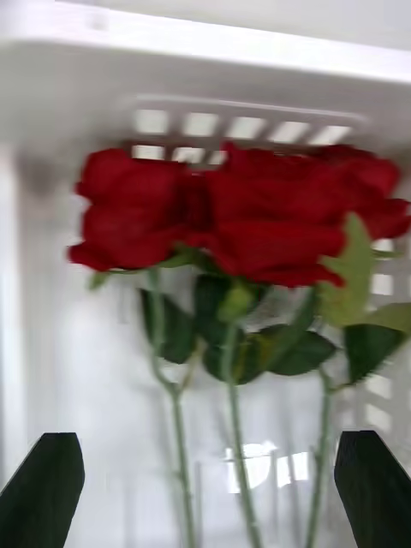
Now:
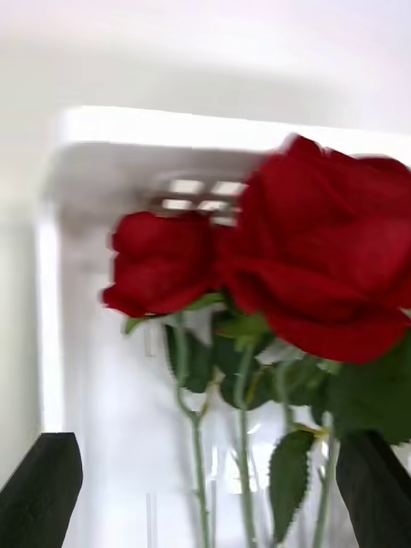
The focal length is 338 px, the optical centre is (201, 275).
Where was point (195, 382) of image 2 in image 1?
[175, 351]
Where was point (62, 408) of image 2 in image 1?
[19, 376]
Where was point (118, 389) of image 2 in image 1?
[88, 360]
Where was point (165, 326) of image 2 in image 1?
[140, 291]
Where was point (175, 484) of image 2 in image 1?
[154, 466]
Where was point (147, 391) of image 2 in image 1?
[121, 363]
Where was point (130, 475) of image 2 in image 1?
[104, 457]
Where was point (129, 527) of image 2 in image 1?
[104, 515]
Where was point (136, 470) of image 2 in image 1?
[111, 451]
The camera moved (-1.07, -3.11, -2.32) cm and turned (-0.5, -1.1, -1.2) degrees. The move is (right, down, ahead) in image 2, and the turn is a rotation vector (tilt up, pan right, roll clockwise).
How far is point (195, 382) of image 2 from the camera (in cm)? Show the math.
In image 1: (175, 351)
Lens distortion: small
Without the rotation = (175, 351) rotated by (0.5, 1.1, 1.2) degrees = (180, 347)
Disparity in y = 347 - 382 = -35 px
Pixels from centre = 347 - 275 = 72 px
Depth = (focal length * move down - pixels from centre * move ahead) / disparity = (338 * (-3.11) - 72 * (-2.32)) / (-35) = (-1051.18 - (-167.04)) / (-35) = -884.14 / (-35) = 25.3 cm
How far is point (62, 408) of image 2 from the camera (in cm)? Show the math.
In image 1: (19, 376)
Lens distortion: small
Without the rotation = (19, 376) rotated by (0.5, 1.1, 1.2) degrees = (26, 368)
Disparity in y = 368 - 408 = -40 px
Pixels from centre = 368 - 275 = 93 px
Depth = (focal length * move down - pixels from centre * move ahead) / disparity = (338 * (-3.11) - 93 * (-2.32)) / (-40) = (-1051.18 - (-215.76)) / (-40) = -835.42 / (-40) = 20.9 cm
